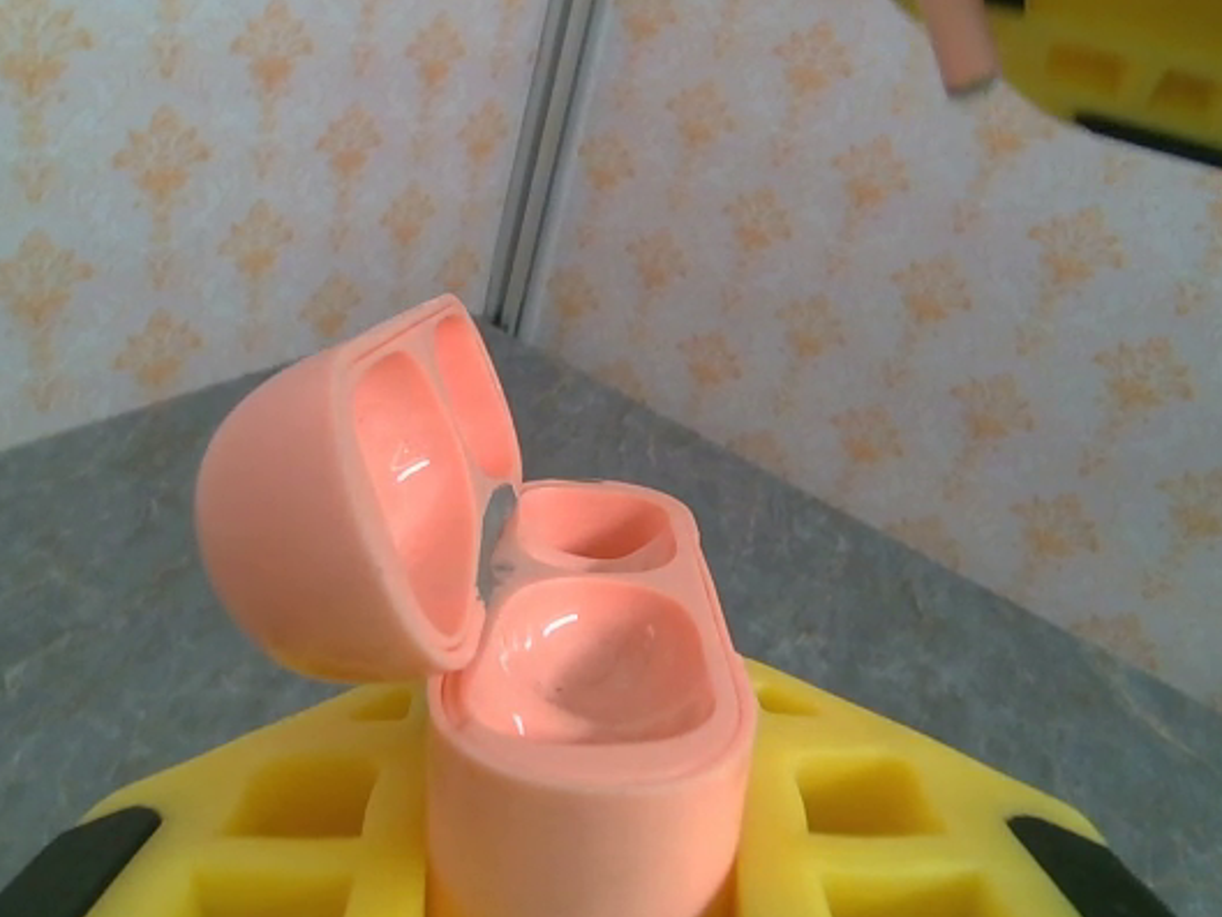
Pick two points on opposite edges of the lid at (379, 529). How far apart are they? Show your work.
Real span ≈ 2.4 cm
Edges: (302, 362), (443, 668)
Apparent span = √((443 - 302)² + (668 - 362)²) = 337 px
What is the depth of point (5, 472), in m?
0.487
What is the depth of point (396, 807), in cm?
6.6
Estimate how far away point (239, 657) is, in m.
0.415
